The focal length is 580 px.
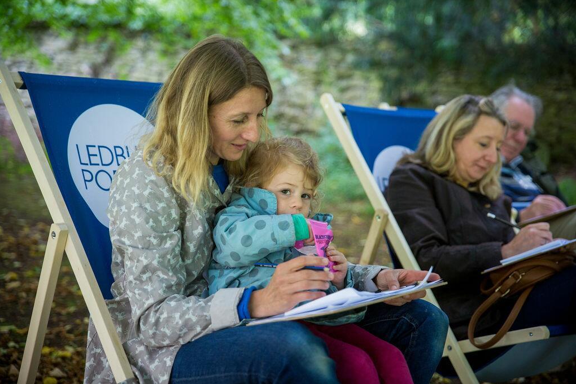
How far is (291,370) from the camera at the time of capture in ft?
5.19

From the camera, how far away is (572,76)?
8.80 metres

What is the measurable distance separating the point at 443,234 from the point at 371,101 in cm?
677

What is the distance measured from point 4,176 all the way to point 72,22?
191 centimetres

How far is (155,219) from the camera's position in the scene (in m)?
1.76

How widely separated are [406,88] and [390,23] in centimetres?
101

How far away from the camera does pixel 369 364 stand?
182 centimetres

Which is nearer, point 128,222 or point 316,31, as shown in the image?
point 128,222

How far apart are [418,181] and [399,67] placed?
617cm

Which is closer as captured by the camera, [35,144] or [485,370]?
[35,144]

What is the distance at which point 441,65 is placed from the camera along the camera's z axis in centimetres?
905

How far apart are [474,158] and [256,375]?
6.53ft

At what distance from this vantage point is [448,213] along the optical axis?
2996 mm

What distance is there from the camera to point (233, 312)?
5.49ft

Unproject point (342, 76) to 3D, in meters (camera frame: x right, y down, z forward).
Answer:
(0.90, -1.92, 9.67)

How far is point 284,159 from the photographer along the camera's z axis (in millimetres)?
2068

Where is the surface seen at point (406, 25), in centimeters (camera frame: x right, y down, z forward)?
(167, -235, 823)

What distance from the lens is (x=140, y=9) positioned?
221 inches

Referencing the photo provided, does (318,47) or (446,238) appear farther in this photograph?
(318,47)

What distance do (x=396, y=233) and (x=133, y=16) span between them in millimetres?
3454

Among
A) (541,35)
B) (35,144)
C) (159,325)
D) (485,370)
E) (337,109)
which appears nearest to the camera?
(159,325)

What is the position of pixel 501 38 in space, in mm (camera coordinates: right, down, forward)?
(3004, -2158, 8188)

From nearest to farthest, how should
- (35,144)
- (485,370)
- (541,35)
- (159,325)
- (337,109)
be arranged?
(159,325) → (35,144) → (485,370) → (337,109) → (541,35)
